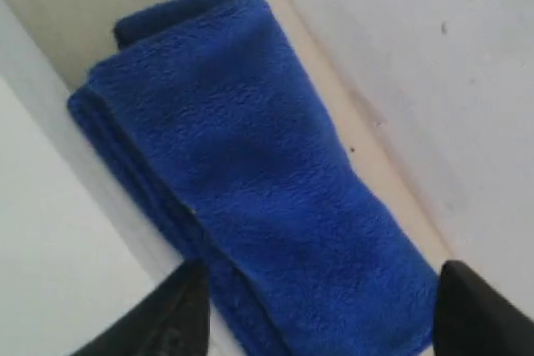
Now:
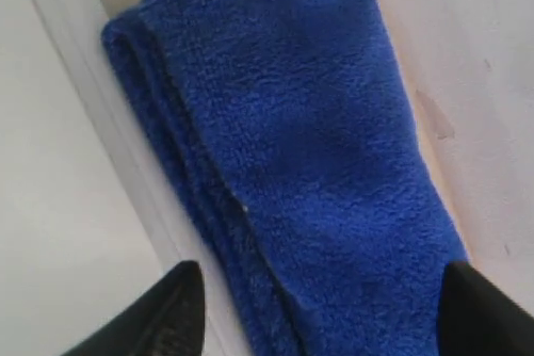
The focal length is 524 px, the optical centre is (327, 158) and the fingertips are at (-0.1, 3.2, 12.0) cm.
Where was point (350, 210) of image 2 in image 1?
[271, 196]
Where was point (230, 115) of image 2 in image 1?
[165, 145]
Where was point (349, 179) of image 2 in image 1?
[265, 173]
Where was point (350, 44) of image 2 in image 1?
[251, 70]
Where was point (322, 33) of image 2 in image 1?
[226, 67]
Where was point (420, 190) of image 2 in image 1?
[328, 170]
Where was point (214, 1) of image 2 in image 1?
[134, 65]
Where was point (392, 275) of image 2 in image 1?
[317, 241]
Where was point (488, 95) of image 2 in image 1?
[396, 81]
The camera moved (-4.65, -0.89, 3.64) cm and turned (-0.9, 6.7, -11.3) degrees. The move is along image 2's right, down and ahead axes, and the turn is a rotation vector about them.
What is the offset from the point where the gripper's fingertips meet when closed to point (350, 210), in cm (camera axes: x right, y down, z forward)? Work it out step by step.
Match in image 1: (271, 196)
Lens distortion: small
Corrected for the turn = (271, 196) rotated by (0.9, -6.7, 11.3) degrees = (203, 170)
Disparity in x = 203 - 350 = -147 px
Pixels from centre = 203 - 327 = -124 px
Depth = (focal length * move right - pixels from centre * move ahead) / disparity = (524 * (-4.65) - (-124) * 3.64) / (-147) = (-2436.6 - (-451.36)) / (-147) = -1985.24 / (-147) = 13.5 cm
Right of the camera = (x - centre x) * depth / focal length = (350 - 327) * 13.5 / 524 = 0.6 cm
Down from the camera = (y - centre y) * depth / focal length = (210 - 158) * 13.5 / 524 = 1.3 cm
Offset = (right, down, depth) - fingertips = (0.6, 1.3, 13.5) - (-0.1, 3.2, 12.0) = (0.7, -1.9, 1.5) cm
Between the fingers? no
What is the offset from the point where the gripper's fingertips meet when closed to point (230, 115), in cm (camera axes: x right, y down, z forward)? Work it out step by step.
Match in image 1: (165, 145)
Lens distortion: small
Corrected for the turn = (165, 145) rotated by (0.9, -6.7, 11.3) degrees = (102, 97)
Disparity in x = 102 - 230 = -128 px
Pixels from centre = 102 - 327 = -225 px
Depth = (focal length * move right - pixels from centre * move ahead) / disparity = (524 * (-4.65) - (-225) * 3.64) / (-128) = (-2436.6 - (-819)) / (-128) = -1617.6 / (-128) = 12.6 cm
Right of the camera = (x - centre x) * depth / focal length = (230 - 327) * 12.6 / 524 = -2.3 cm
Down from the camera = (y - centre y) * depth / focal length = (115 - 158) * 12.6 / 524 = -1.0 cm
Offset = (right, down, depth) - fingertips = (-2.3, -1.0, 12.6) - (-0.1, 3.2, 12.0) = (-2.2, -4.2, 0.6) cm
Between the fingers? no
